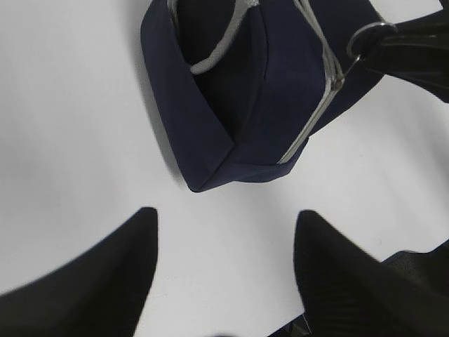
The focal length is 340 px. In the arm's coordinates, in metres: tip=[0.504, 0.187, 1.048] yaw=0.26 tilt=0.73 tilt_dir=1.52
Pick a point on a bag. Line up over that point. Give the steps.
Bag: at (231, 105)
Where the gripper would land: (158, 265)
Offset right in the image ≈ 0.038 m
Offset up in the image ≈ 0.124 m
Image right, in the arm's axes = (cos(yaw), sin(yaw)) = (cos(0.26), sin(0.26)) = (0.966, 0.257)
Image up, in the arm's axes = (-sin(yaw), cos(yaw)) = (-0.257, 0.966)
Move = offset right × image right + offset up × image up = 0.038 × (0.966, 0.257) + 0.124 × (-0.257, 0.966) = (0.005, 0.130) m
New position = tip + move = (0.504, 0.187) + (0.005, 0.130) = (0.509, 0.317) m
Distance to move = √(0.005² + 0.130²) = 0.130 m
Lined up before moving (within 0.02 m)? 0.130 ≥ 0.02, so no
